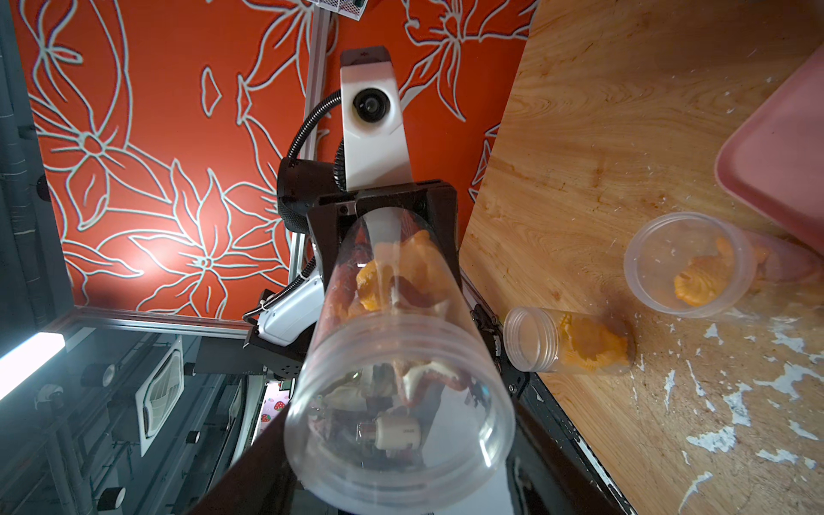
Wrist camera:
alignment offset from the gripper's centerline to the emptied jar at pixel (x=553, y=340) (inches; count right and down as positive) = +5.9, +4.6
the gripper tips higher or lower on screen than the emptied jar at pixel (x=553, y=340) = lower
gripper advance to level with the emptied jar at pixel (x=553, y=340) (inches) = 6.3
